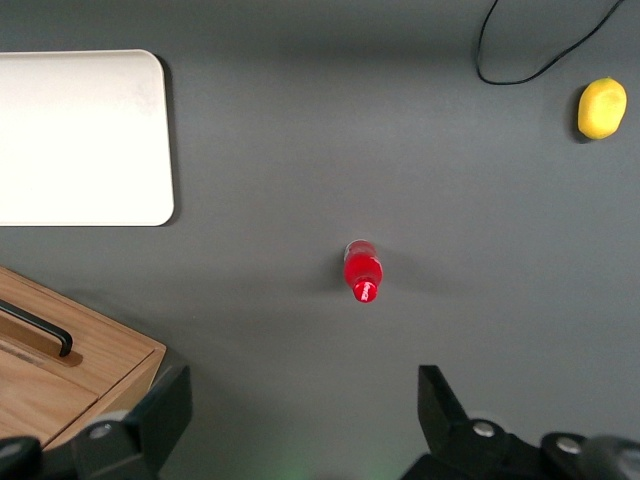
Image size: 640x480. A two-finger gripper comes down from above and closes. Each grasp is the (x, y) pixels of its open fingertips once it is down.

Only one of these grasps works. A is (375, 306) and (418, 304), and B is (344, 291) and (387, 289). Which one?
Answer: B

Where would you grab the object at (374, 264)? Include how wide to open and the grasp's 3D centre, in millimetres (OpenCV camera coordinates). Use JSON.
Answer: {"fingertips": [[343, 283], [386, 275]], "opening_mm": 53, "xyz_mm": [48, 47, 470]}

